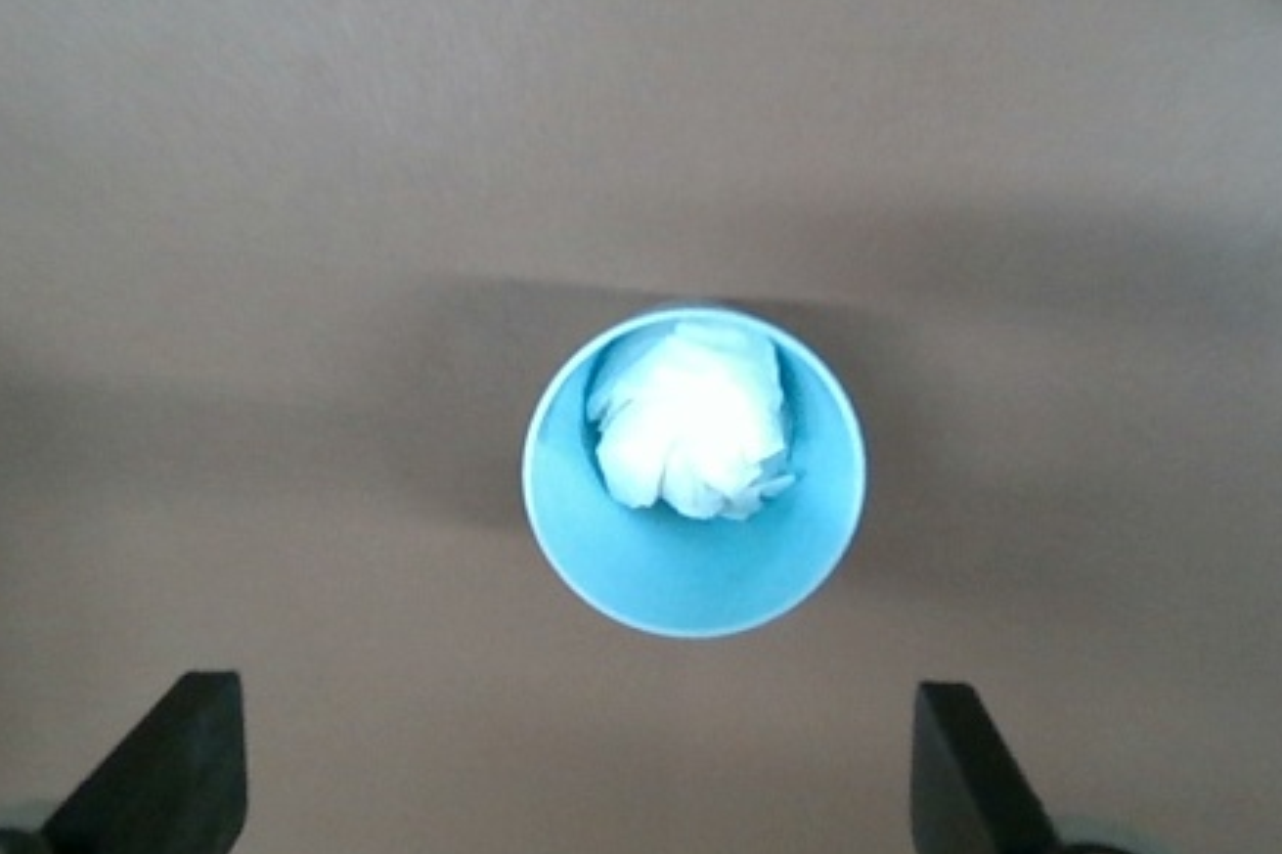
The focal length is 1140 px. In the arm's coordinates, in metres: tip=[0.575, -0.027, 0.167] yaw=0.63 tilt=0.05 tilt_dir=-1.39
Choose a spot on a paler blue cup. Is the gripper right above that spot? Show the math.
Paler blue cup: pixel (673, 576)
Where the gripper would land: (624, 476)
Offset right in the image ≈ 0.013 m
Offset up in the image ≈ -0.022 m
Image right, in the arm's axes = (cos(yaw), sin(yaw)) = (cos(0.63), sin(0.63)) = (0.808, 0.589)
Image up, in the arm's axes = (-sin(yaw), cos(yaw)) = (-0.589, 0.808)
Move = offset right · image right + offset up · image up = 0.013 · (0.808, 0.589) + (-0.022) · (-0.589, 0.808) = (0.023, -0.010) m
Goal = tip + move = (0.575, -0.027) + (0.023, -0.010) = (0.598, -0.037) m
Length of the move = √(0.023² + (-0.010)²) = 0.025 m
Lined up (within 0.02 m)? 0.025 ≥ 0.02, so no
